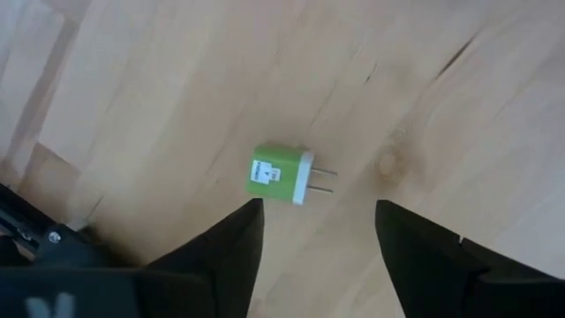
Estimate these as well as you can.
Q: Depth of the spot at (335, 229) from the viewer in cm? Round it. Spell it out.
A: twenty-one centimetres
Q: Please report the distance between the lens and the spot at (86, 88). Measure in cm. Round it. Spell it out.
A: twenty-two centimetres
Q: How far does the camera sit from the spot at (71, 121) in cm? Round it. Spell it out.
A: twenty-three centimetres
